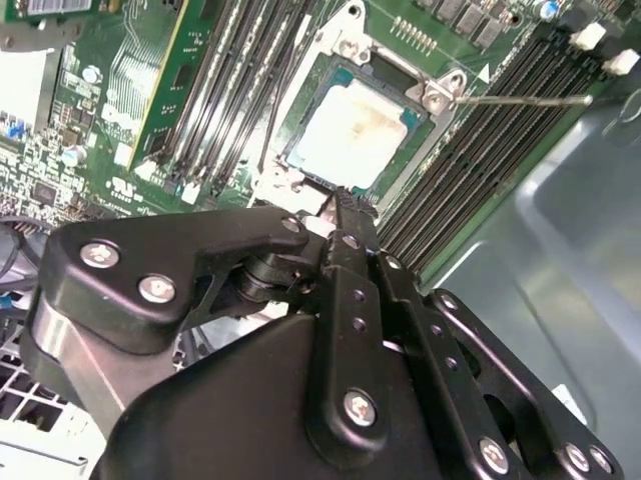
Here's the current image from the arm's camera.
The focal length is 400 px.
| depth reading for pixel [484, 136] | 7.7 in. |
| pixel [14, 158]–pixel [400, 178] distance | 8.1 in. |
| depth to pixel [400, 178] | 8.2 in. |
